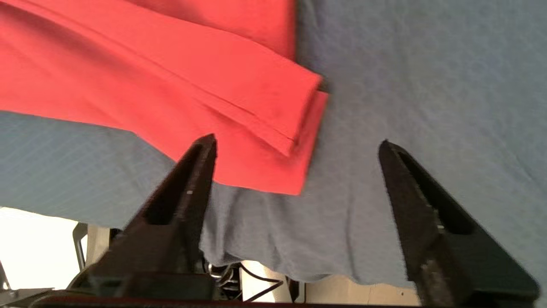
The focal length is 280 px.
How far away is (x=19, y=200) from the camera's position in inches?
10.01

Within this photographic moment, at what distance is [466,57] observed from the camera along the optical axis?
0.136 metres

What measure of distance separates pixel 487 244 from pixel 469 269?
12 mm

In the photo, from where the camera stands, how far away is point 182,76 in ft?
0.463

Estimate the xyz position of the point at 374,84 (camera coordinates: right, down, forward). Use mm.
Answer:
(52, -36, 142)

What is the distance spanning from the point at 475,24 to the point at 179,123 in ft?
0.525

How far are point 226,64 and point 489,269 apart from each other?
0.426 ft

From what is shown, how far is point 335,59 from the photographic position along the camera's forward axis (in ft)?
0.469

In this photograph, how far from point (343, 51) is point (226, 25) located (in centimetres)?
6.4

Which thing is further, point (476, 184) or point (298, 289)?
point (298, 289)

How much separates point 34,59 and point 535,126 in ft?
0.949

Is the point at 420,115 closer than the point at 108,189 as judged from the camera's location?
Yes

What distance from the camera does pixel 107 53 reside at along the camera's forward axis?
0.541 feet

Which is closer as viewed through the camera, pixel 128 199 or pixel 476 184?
pixel 476 184

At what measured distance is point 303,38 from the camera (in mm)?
147

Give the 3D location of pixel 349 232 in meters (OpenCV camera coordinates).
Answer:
(0.048, 0.049, 0.175)

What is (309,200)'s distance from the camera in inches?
6.69

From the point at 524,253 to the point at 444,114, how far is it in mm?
102

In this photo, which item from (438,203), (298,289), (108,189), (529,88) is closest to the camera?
(438,203)

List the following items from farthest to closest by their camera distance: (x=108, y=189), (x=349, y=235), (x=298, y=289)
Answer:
(x=298, y=289)
(x=108, y=189)
(x=349, y=235)

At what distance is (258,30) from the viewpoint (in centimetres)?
14.5

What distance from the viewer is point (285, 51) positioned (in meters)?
0.146

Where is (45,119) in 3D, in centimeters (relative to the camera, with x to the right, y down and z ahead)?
(-16.7, -2.5, 20.0)
